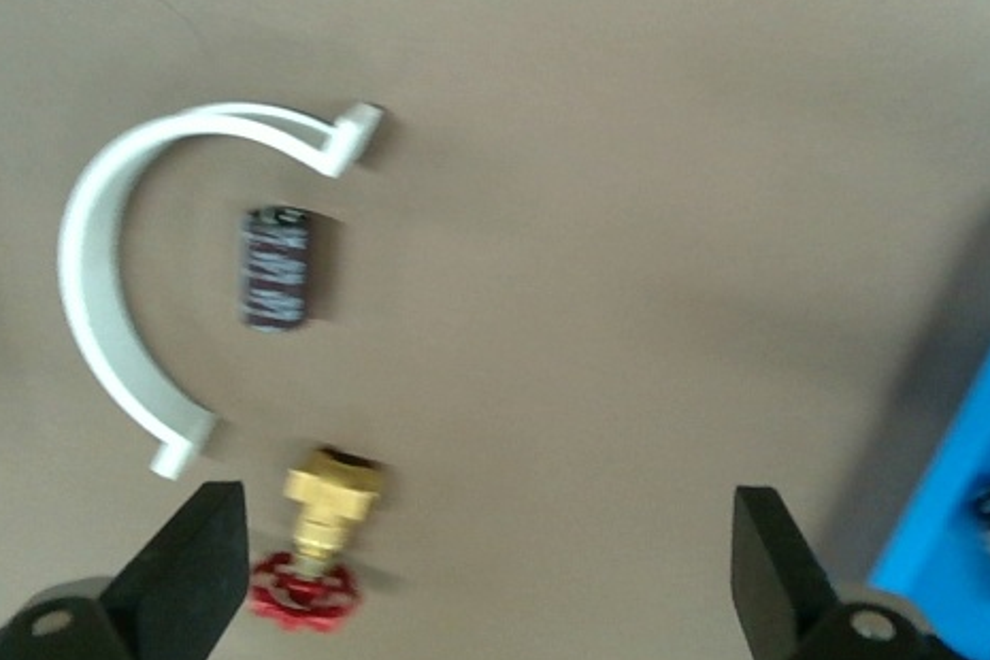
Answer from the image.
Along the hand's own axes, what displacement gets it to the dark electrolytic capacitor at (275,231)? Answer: Left: 0.096m, up: 0.042m, forward: 0.168m.
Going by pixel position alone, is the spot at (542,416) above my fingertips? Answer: Yes.
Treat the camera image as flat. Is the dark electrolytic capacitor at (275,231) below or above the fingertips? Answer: Above.
